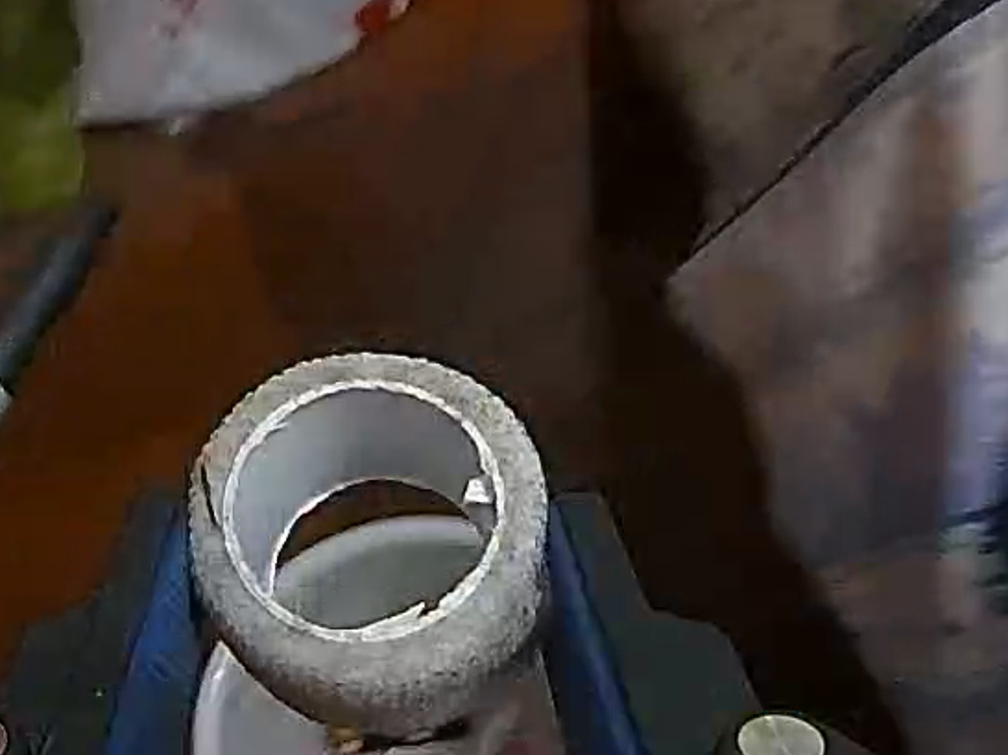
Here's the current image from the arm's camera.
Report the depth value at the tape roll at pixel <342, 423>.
122 mm, roughly.
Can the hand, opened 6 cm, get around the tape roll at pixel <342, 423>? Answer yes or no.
Yes
